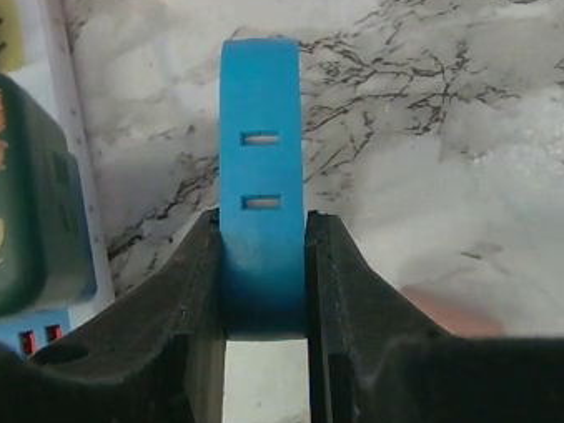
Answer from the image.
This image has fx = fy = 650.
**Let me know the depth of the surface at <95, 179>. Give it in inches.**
About 11.4 inches

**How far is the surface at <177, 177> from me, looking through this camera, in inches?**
About 10.8 inches

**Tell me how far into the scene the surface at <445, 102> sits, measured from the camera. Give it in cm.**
About 23.3 centimeters

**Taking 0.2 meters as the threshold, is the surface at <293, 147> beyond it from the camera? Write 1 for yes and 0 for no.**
0

